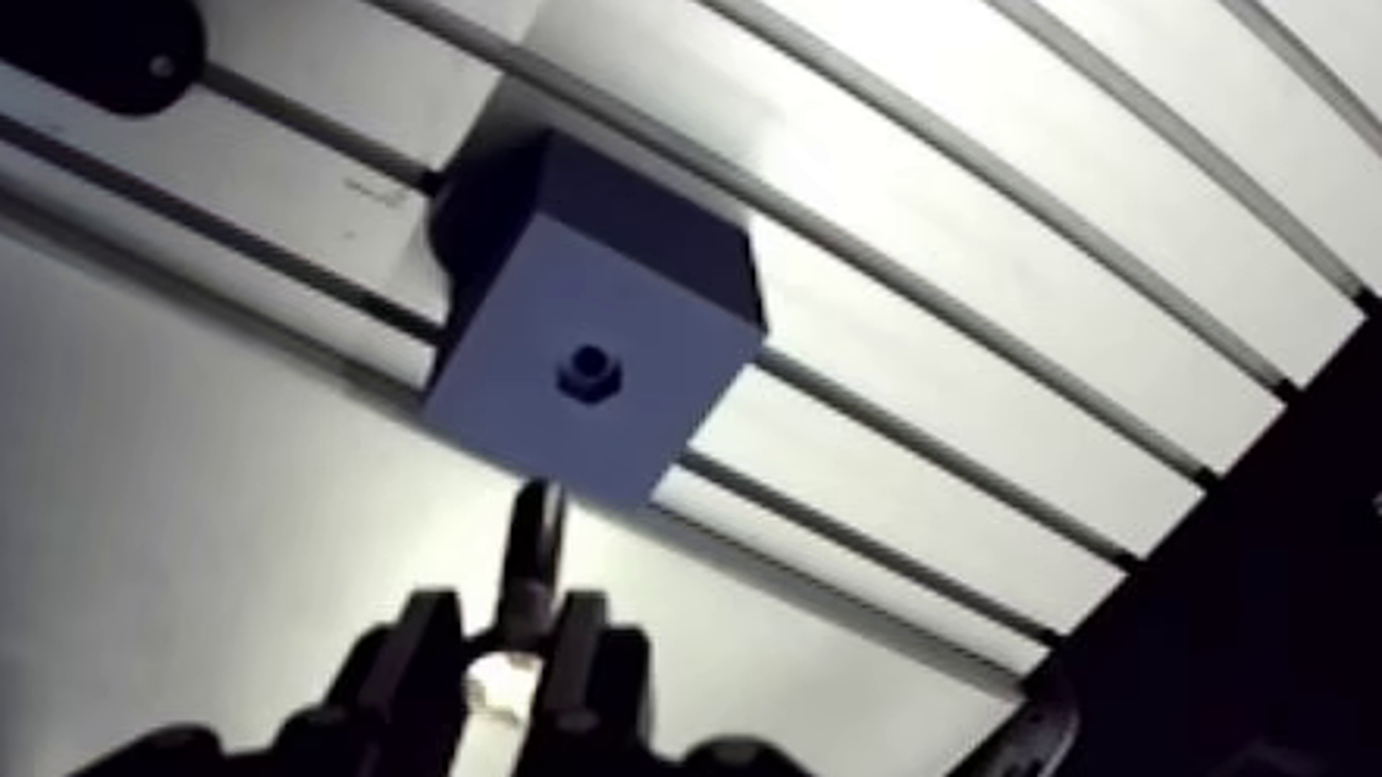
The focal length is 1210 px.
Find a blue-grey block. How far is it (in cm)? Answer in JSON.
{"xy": [609, 314], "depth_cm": 32.7}
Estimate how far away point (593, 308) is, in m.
0.326
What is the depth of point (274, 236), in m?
0.377
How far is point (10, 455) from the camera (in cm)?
40.6
